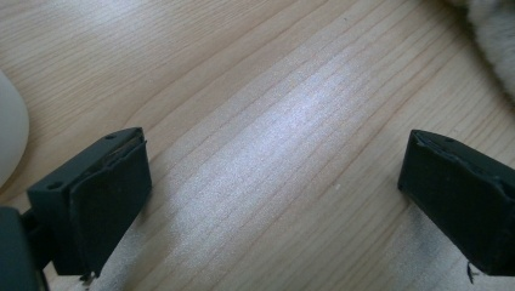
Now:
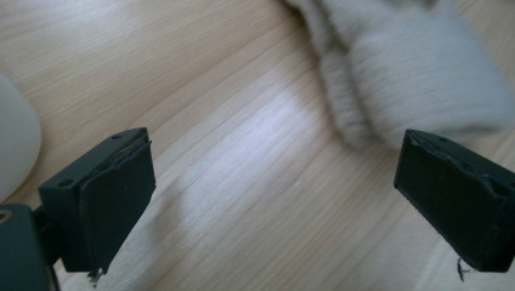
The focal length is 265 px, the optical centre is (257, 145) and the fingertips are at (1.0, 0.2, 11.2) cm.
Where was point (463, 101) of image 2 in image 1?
out of view
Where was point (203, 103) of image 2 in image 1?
[219, 87]
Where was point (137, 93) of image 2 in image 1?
[142, 77]
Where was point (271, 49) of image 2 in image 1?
[303, 19]
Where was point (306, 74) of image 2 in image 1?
[347, 49]
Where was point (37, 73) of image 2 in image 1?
[31, 56]
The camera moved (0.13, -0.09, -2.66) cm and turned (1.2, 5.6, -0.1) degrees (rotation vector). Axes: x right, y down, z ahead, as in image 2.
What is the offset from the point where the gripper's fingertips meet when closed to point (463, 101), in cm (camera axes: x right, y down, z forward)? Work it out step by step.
In image 1: out of view, so can't triangulate
Depth by eye ≈ 12.1 cm
Right of the camera = (x − centre x) × depth / focal length = (463 − 257) × 12.1 / 265 = 9.4 cm
Down from the camera = (y − centre y) × depth / focal length = (101 − 145) × 12.1 / 265 = -2.0 cm
From the fingertips = (right, down, depth) − fingertips = (9.4, -2.0, 12.1) − (1.0, 0.2, 11.2) = (8.4, -2.2, 0.9) cm
Between the fingers? no
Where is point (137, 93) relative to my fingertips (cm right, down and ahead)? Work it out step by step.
In image 1: (142, 77)
Lens distortion: small
With the camera's turn undone = (142, 77) rotated by (-1.2, -5.6, 0.1) degrees = (111, 79)
Parallax in x = 111 − 137 = -26 px
Pixels from centre = 111 − 257 = -146 px
Depth = (focal length × move right − pixels from centre × move ahead) / parallax = (265 × 0.13 − (-146) × (-2.66)) / (-26) = (34.45 − 388.36) / (-26) = -353.91 / (-26) = 13.6 cm
Right of the camera = (x − centre x) × depth / focal length = (137 − 257) × 13.6 / 265 = -6.2 cm
Down from the camera = (y − centre y) × depth / focal length = (93 − 145) × 13.6 / 265 = -2.7 cm
From the fingertips = (right, down, depth) − fingertips = (-6.2, -2.7, 13.6) − (1.0, 0.2, 11.2) = (-7.2, -2.9, 2.4) cm
Between the fingers? no
